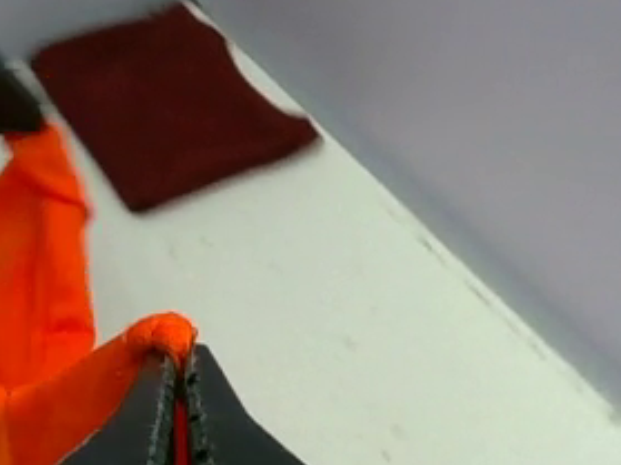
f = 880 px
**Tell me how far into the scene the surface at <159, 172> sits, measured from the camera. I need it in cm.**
approx. 85.7 centimetres

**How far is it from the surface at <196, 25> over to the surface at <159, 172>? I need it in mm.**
approx. 236 millimetres

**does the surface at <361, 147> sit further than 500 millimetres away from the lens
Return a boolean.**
true

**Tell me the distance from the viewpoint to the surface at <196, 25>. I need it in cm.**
approx. 100.9 centimetres

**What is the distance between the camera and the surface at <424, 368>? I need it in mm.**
approx. 800 millimetres

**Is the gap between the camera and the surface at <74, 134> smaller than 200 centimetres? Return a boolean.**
true

